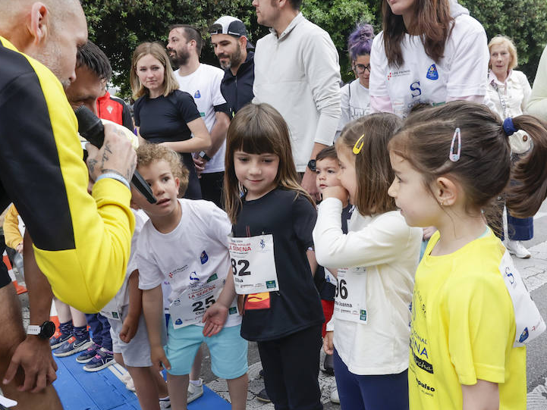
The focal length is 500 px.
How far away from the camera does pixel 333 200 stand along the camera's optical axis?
6.36 feet

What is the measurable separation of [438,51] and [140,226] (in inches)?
67.3

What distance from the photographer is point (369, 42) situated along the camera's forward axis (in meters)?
4.28

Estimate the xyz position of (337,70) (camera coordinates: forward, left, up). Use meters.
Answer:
(3.31, -0.42, 0.88)

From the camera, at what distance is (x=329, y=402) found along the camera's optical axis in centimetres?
284

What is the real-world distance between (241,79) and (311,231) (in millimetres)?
2567

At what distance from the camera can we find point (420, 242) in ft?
6.08

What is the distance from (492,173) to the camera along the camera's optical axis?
138 cm

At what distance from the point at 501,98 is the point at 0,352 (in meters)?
5.12

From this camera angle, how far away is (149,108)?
4.36 metres

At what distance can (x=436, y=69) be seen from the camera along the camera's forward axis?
8.15ft

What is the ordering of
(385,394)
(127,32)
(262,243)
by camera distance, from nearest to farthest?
(385,394) < (262,243) < (127,32)

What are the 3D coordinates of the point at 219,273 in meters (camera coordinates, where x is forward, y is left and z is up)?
(2.59, 0.27, -0.35)

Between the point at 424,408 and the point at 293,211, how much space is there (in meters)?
1.00

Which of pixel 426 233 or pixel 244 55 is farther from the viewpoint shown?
pixel 244 55

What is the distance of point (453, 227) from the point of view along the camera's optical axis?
140 cm

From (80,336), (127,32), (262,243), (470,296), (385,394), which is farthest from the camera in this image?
(127,32)

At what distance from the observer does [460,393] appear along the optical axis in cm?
133

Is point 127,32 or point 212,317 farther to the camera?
point 127,32

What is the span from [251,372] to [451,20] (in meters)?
2.38

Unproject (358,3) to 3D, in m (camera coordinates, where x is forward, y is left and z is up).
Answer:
(10.86, -1.86, 4.37)

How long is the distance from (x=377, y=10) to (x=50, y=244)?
469 inches
